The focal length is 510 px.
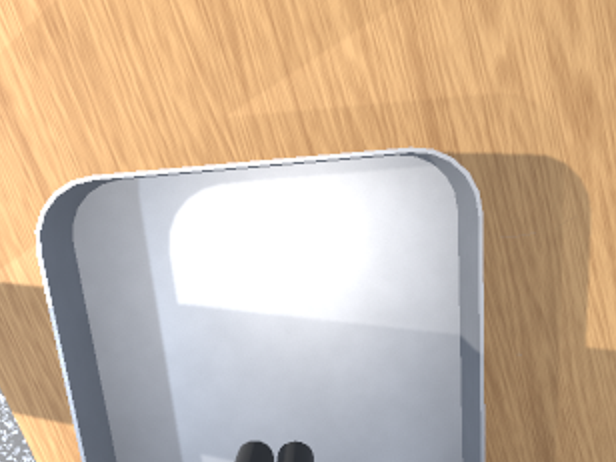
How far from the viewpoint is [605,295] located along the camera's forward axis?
0.315m

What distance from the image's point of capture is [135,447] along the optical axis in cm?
32.2

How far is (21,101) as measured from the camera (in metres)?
0.305

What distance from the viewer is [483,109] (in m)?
0.305

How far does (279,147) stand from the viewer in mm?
307

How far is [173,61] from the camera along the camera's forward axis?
0.993 feet

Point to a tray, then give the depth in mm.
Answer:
(281, 337), 315 mm

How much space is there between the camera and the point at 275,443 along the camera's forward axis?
32.1 cm

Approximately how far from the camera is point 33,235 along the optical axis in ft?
1.023

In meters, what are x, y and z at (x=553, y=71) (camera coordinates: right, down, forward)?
(0.139, -0.087, 0.303)

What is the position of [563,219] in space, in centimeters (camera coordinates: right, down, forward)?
(15.5, -0.4, 31.1)
